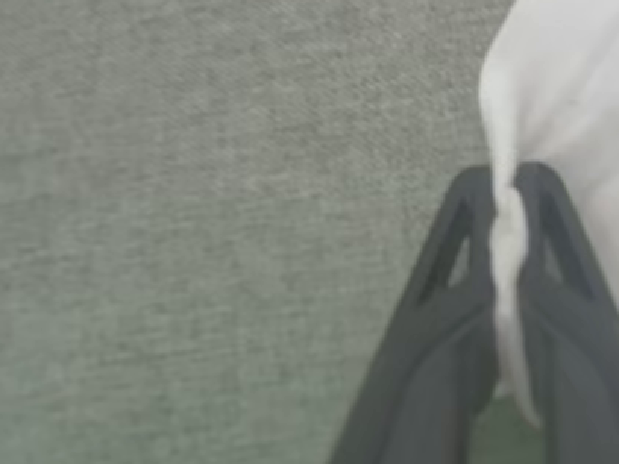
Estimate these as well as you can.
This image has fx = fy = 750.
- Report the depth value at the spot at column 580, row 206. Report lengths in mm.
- I'd say 104 millimeters.
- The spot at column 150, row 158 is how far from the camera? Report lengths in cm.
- I'd estimate 13.1 centimeters.
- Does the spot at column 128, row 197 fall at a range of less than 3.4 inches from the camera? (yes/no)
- No.
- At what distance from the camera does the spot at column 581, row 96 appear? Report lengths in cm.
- Approximately 10.6 centimeters.
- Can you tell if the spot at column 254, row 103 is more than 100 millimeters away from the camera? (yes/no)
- Yes.
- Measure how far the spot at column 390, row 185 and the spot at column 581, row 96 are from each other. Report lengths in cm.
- Roughly 3.2 centimeters in a straight line.
